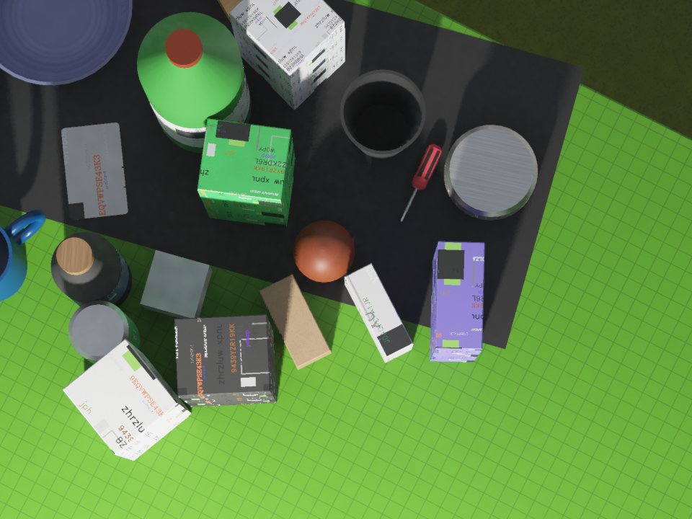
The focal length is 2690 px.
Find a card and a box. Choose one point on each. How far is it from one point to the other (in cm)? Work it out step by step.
Card: at (94, 171), depth ≈ 249.5 cm
Box: at (225, 360), depth ≈ 227.6 cm
Difference across the image ≈ 21.3 cm
Depth difference = 249.5 - 227.6 = 21.9 cm
Distance = √(difference across the image² + depth difference²) = √(21.3² + 21.9²) = 30.5 cm
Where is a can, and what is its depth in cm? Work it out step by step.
Position in the image: (100, 329)
Opposite edges: (69, 340), (130, 320)
Span in the image = √((130 - 69)² + (340 - 320)²) = 64 px
Real span ≈ 5.6 cm
Depth = focal length × real span / span in the image = 2690 × 5.6 / 64 = 235.4 cm
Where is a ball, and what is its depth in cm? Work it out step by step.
Position in the image: (324, 251)
Opposite edges: (324, 220), (324, 282)
Span in the image = 282 - 220 = 62 px
Real span ≈ 5.6 cm
Depth = focal length × real span / span in the image = 2690 × 5.6 / 62 = 243.0 cm
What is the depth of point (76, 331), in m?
2.347
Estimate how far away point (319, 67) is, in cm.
240.9
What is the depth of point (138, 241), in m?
2.489
